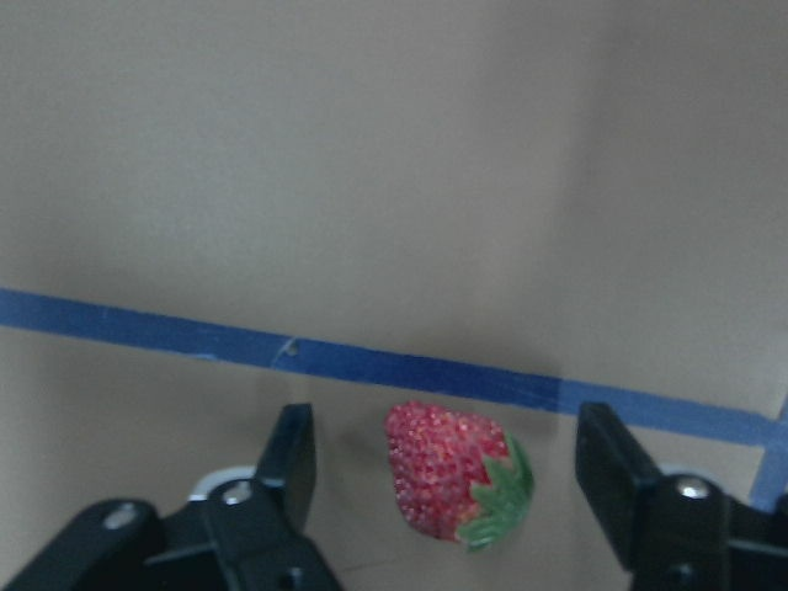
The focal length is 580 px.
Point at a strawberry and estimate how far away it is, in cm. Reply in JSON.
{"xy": [463, 479], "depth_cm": 12.5}
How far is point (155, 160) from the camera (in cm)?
13.6
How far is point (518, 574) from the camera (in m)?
0.166
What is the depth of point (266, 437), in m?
0.154
